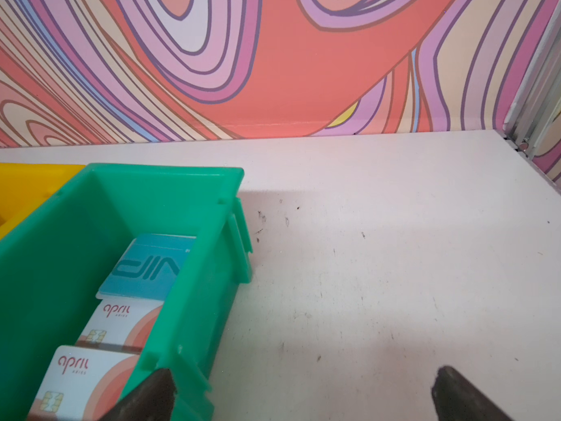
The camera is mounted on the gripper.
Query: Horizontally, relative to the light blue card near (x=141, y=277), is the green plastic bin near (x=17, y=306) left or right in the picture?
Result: left
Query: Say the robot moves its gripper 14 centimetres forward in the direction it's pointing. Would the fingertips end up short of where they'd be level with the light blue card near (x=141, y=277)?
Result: No
